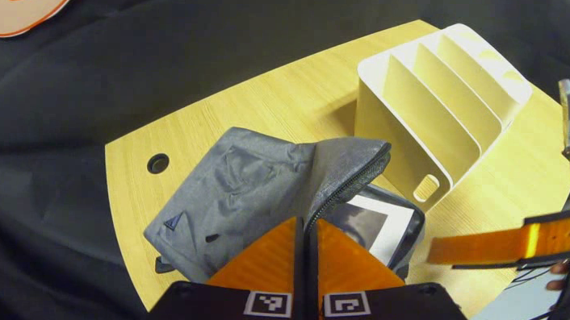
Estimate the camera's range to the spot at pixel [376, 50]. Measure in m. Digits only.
0.688

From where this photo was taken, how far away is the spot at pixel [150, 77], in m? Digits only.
0.478

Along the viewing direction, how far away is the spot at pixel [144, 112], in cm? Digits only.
55.6

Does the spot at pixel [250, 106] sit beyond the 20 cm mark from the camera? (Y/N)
Y.

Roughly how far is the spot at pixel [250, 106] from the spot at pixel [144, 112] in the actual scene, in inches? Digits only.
10.6

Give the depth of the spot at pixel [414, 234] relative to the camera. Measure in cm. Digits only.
33.6

